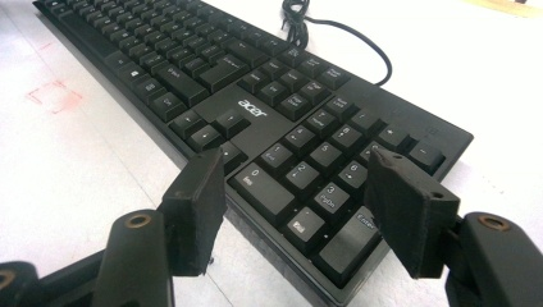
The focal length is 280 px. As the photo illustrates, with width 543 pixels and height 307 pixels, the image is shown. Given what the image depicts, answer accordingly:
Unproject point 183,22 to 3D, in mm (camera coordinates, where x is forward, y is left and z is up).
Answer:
(254, 80, 120)

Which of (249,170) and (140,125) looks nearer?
(249,170)

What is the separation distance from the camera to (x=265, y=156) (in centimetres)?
15.5

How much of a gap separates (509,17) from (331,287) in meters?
0.369

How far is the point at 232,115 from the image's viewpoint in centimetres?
17.7

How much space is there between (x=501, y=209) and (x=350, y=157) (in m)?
0.090

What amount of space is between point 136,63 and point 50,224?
0.443ft

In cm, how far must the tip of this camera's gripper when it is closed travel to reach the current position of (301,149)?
4.7

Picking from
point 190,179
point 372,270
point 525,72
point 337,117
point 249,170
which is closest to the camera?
point 190,179

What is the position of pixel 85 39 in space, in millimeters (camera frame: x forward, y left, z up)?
(250, 168, 103)

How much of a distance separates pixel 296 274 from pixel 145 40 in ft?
0.745

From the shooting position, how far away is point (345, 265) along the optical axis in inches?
4.58

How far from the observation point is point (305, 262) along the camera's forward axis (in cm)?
12.3

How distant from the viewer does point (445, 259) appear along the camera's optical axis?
0.231 ft

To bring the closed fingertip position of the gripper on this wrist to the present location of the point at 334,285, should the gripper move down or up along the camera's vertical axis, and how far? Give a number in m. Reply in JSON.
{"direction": "down", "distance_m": 0.049}

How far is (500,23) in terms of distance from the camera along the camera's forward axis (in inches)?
11.68

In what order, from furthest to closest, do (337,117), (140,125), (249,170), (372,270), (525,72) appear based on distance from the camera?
(525,72) > (140,125) > (337,117) > (249,170) > (372,270)

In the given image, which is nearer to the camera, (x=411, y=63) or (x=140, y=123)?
(x=140, y=123)

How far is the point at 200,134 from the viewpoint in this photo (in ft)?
0.548

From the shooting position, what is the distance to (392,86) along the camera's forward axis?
0.227 meters

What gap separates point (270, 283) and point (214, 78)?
13.9 centimetres

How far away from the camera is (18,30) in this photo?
0.299m

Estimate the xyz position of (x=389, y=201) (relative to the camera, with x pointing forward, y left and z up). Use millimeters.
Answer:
(85, -36, -15)

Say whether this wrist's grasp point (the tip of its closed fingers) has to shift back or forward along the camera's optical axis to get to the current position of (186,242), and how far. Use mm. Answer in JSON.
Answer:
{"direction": "back", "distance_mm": 41}

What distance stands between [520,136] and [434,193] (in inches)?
7.08

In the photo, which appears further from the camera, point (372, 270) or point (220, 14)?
point (220, 14)

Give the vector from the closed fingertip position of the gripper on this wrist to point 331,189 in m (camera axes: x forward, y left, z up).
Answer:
(0.028, -0.021, -0.012)
